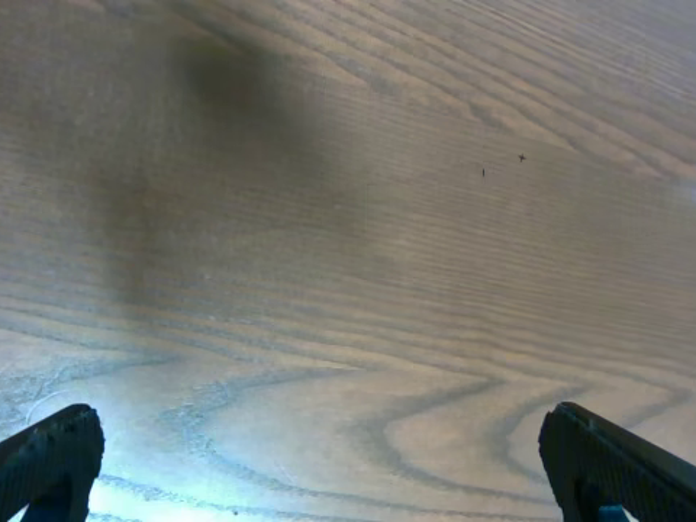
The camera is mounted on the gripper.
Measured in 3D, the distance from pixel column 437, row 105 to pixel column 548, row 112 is 10.1 cm.
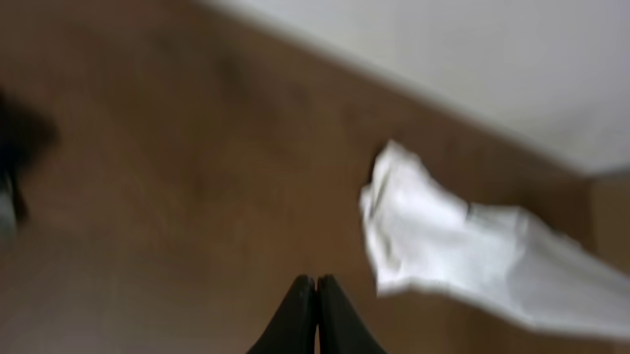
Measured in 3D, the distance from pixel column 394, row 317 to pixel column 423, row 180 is 22.5 cm.
